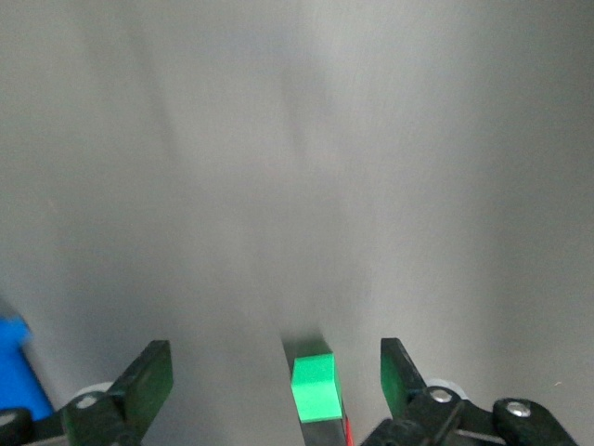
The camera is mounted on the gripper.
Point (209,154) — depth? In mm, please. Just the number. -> 274
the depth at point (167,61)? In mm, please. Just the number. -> 256
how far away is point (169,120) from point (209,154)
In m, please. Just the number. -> 0.039
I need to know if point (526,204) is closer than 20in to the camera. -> Yes.
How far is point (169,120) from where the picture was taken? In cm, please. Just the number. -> 26.9
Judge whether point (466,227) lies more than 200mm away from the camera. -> Yes.
